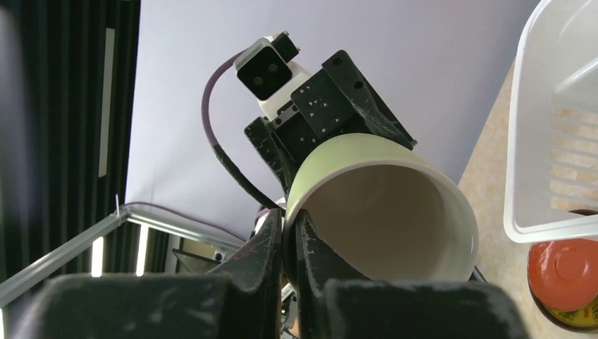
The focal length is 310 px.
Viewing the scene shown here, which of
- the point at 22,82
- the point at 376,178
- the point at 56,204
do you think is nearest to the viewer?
the point at 376,178

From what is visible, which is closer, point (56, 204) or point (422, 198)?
point (422, 198)

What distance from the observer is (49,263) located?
70.9cm

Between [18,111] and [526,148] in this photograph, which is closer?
[526,148]

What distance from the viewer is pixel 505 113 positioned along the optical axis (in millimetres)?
651

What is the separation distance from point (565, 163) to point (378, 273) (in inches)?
17.90

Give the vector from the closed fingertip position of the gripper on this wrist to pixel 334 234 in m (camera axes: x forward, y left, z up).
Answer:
(0.033, -0.025, -0.017)

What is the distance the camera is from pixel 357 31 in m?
0.752

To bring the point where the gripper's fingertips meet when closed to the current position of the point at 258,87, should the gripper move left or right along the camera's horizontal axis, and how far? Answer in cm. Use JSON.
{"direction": "left", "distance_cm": 3.4}

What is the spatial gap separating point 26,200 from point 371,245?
8.343 feet

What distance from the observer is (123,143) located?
272.5cm

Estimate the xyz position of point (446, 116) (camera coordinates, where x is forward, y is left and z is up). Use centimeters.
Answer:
(78.7, -38.3, 14.3)

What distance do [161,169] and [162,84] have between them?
0.256 m

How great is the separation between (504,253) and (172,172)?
0.863m

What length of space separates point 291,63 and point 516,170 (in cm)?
28.6

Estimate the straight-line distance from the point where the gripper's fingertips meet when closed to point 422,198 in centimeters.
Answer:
7.1

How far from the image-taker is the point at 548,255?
1.365ft

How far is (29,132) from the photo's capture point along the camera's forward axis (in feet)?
6.209

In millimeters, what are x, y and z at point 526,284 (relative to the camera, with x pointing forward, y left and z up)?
(474, -358, -177)

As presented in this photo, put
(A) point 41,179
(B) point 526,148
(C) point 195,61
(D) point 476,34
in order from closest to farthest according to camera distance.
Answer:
(B) point 526,148, (D) point 476,34, (C) point 195,61, (A) point 41,179

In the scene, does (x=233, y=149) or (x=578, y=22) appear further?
(x=233, y=149)

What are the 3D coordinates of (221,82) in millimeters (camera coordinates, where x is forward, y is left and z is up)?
(801, 206, 233)

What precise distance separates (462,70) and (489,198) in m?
0.329

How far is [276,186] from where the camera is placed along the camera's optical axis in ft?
2.803

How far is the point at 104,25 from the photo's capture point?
7.456 ft

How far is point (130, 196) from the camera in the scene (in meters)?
0.974

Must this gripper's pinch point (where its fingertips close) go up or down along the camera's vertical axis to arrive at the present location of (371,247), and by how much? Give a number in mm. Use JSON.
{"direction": "down", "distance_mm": 24}
